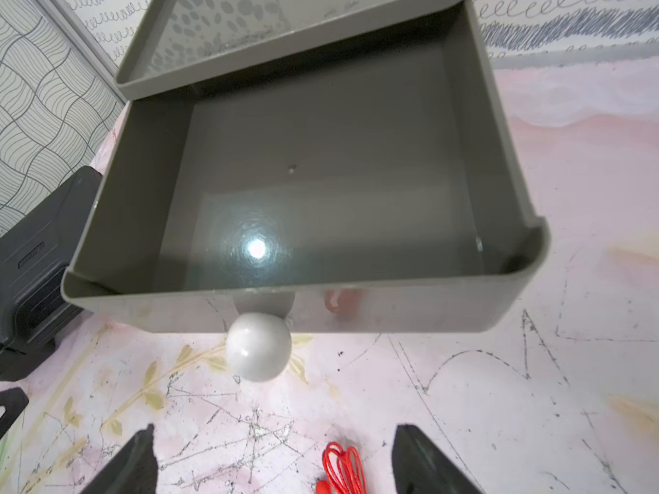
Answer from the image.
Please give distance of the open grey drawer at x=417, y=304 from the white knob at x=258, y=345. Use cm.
Roughly 6.2 cm.
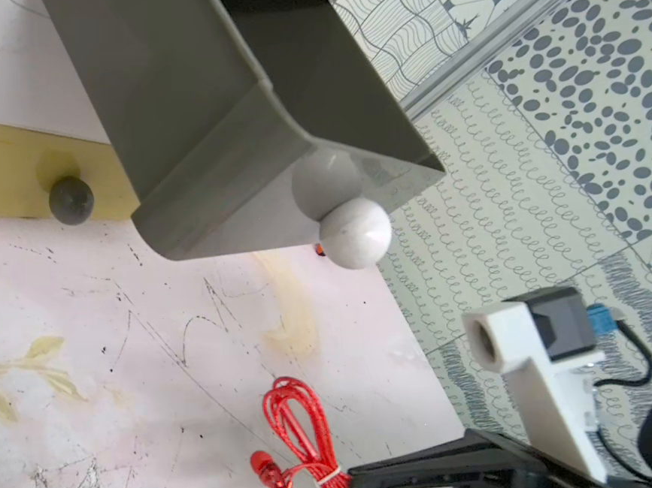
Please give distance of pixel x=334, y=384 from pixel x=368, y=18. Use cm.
Roughly 46.6 cm.
